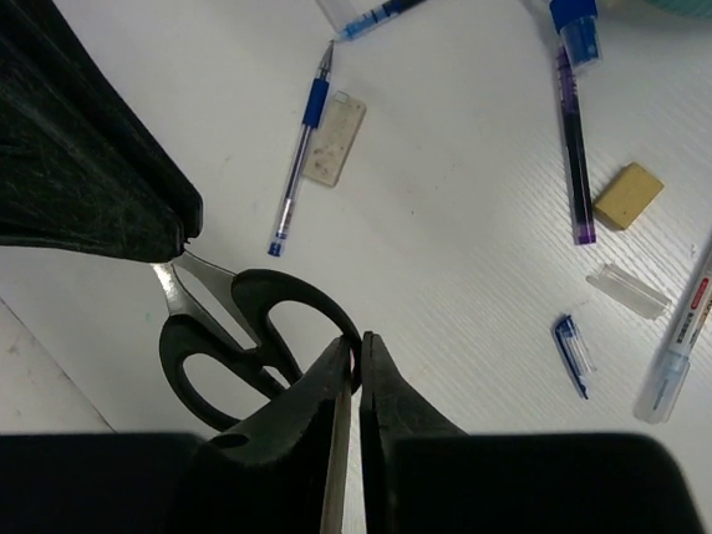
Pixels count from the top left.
What's the depth of pixel (629, 8) in this frame (cm)?
28 centimeters
Compute the depth of pixel (479, 74) in camera coordinates. [cm]
29 centimeters
what is distance of pixel (539, 359) to the camera
[cm]
29 centimeters
Find the distance between pixel (657, 381) and the camera. [cm]
27 centimeters
